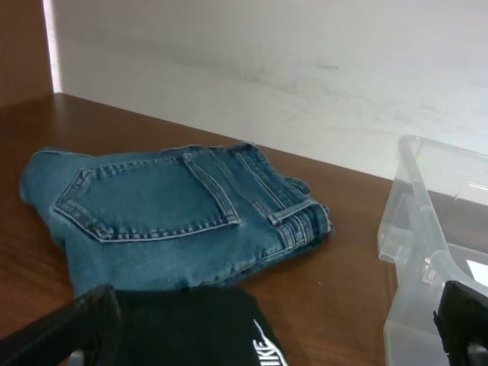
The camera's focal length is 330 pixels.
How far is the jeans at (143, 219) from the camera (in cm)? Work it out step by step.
Physical span ≈ 28.0 cm
Edge pixels: (44, 222), (327, 214)
Span in the image = sqrt((327 - 44)^2 + (222 - 214)^2) = 283 px
Distance from the camera = focal length * physical span / span in the image = 330 * 28.0 / 283 = 32.7 cm
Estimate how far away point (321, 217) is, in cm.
38.6
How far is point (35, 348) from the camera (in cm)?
6.4
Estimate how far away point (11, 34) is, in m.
0.558
